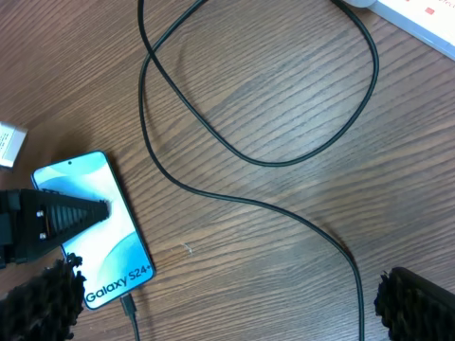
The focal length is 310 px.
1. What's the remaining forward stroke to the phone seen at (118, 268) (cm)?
19.5 cm
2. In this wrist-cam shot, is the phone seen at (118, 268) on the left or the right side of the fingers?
left
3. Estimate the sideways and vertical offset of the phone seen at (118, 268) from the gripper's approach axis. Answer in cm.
left by 13.6 cm; down by 17.3 cm
